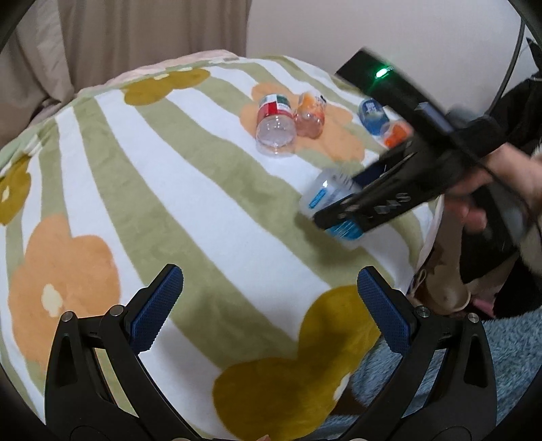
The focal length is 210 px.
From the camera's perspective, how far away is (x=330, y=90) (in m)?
0.504

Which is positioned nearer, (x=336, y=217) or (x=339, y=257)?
(x=336, y=217)

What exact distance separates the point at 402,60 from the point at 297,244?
80.7 cm

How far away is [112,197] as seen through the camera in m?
0.235

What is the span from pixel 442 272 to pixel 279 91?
104.2cm

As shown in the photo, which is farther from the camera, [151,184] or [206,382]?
[151,184]

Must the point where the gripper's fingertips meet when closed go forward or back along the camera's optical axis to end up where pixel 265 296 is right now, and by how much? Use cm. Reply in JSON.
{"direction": "forward", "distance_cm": 6.4}

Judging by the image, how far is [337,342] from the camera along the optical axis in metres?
0.176

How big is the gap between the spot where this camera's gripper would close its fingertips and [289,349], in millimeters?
103

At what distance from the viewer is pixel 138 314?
63mm

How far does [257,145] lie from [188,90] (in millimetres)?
261

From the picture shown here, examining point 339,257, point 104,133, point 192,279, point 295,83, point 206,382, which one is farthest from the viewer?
point 295,83

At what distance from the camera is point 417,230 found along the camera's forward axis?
0.933ft

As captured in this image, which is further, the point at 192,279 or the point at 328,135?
the point at 328,135

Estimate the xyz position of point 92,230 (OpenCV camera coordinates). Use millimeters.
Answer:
(-235, 24, 202)

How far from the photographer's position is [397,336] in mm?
62

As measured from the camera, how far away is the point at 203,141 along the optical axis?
1.042ft

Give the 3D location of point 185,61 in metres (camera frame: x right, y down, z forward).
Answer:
(-0.350, -0.622, 0.644)

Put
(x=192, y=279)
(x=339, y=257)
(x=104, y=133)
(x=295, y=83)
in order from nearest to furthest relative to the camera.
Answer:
1. (x=192, y=279)
2. (x=339, y=257)
3. (x=104, y=133)
4. (x=295, y=83)

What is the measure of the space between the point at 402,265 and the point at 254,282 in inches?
8.35

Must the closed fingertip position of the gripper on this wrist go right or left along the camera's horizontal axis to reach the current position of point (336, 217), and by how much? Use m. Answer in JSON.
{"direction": "right", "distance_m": 0.058}

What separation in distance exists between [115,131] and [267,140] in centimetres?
32.2

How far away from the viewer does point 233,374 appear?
0.467 feet

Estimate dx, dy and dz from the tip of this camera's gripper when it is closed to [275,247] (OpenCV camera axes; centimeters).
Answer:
(0.6, 0.4, 9.8)

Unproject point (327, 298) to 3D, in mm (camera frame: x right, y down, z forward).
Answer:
(60, 90, 201)

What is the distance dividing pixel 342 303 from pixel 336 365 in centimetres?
6.9

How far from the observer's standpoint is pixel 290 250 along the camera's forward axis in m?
0.229
